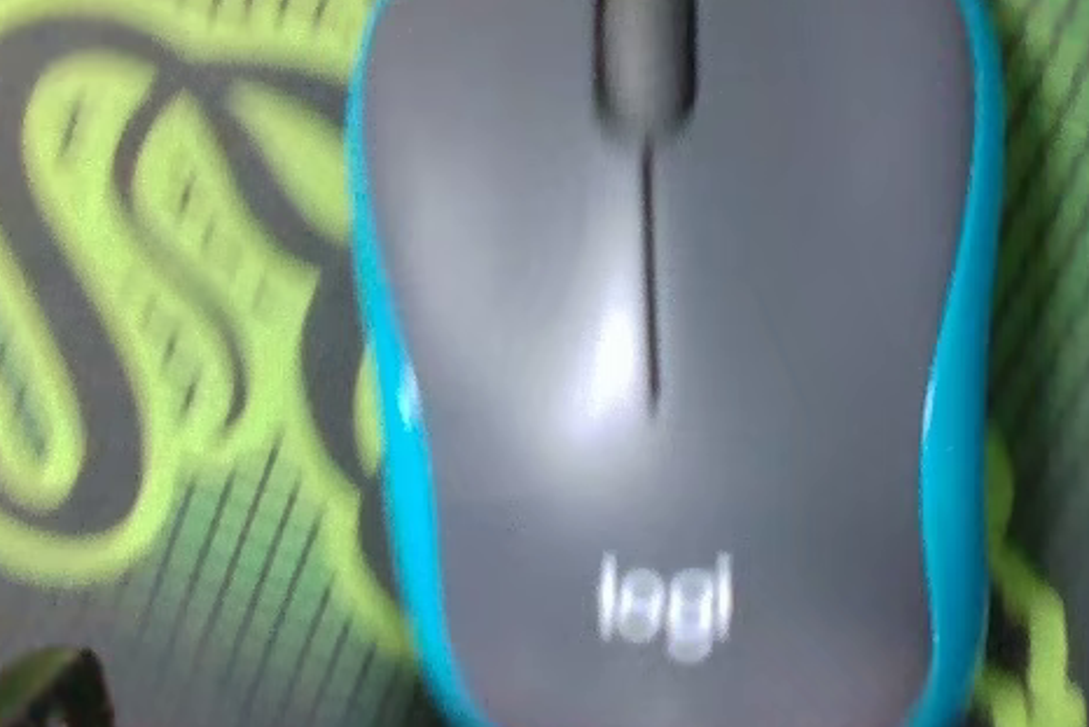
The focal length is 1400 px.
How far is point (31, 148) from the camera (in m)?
0.154
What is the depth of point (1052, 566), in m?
0.151
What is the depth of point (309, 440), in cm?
15.9
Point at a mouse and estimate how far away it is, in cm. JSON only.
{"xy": [676, 89], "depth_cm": 12.1}
